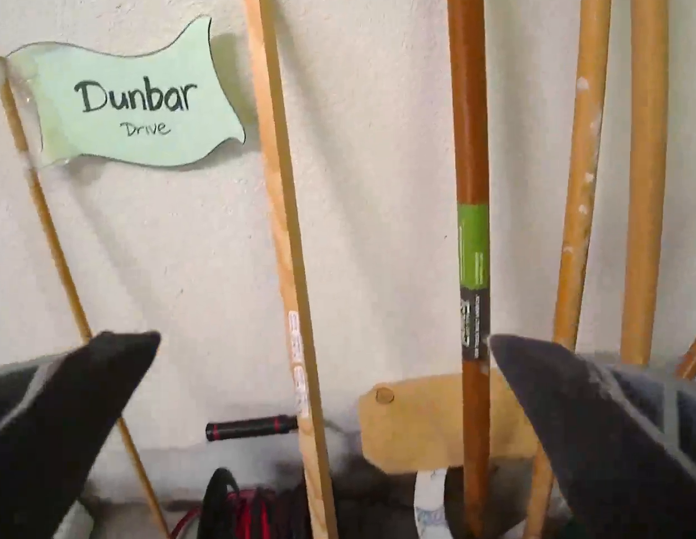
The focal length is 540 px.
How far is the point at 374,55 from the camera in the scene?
1.684 feet

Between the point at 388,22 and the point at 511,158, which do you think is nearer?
the point at 388,22

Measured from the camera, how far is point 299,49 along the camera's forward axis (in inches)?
19.97

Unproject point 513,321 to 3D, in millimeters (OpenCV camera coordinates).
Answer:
(231, 75, 758)

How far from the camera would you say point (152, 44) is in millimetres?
496

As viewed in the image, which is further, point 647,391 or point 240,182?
point 240,182

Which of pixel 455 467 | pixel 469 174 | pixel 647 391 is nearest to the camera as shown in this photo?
pixel 647 391

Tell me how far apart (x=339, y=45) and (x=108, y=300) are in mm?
460

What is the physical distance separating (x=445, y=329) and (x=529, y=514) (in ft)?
0.846

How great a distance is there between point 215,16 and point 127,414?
659 millimetres

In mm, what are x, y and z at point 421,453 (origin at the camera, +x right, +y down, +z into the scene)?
(101, 249, 742)

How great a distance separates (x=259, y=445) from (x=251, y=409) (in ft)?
0.320

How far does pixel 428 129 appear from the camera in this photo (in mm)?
568

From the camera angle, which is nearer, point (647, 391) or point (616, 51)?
point (647, 391)

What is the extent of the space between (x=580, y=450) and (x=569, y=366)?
0.045 ft

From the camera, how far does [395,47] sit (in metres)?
0.510

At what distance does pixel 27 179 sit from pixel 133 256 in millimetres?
164

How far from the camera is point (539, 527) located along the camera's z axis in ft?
2.289

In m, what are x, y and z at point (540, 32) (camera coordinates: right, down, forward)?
(0.193, -0.230, 0.505)

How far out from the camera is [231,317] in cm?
73.3

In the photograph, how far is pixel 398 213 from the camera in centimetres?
63.6

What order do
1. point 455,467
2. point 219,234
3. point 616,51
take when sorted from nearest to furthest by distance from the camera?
point 616,51, point 219,234, point 455,467

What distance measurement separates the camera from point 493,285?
2.342 ft
